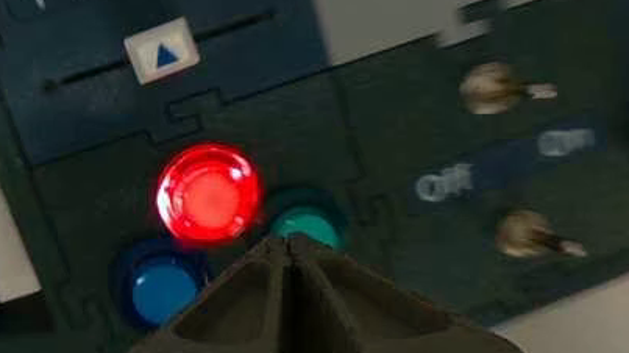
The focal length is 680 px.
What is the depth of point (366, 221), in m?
0.225
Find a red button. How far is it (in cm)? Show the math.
Position in the image: (209, 192)
Edge pixels: (156, 193), (259, 193)
Span in the image = 259 - 156 = 103 px
Real span ≈ 3.2 cm
Depth = focal length * real span / span in the image = 680 * 3.2 / 103 = 21.1 cm
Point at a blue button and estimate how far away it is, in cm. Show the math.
Position in the image: (164, 288)
Edge pixels: (135, 307), (185, 267)
Span in the image = sqrt((185 - 135)^2 + (307 - 267)^2) = 64 px
Real span ≈ 2.0 cm
Depth = focal length * real span / span in the image = 680 * 2.0 / 64 = 21.2 cm
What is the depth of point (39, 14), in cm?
19.6
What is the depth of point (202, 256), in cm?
21.7
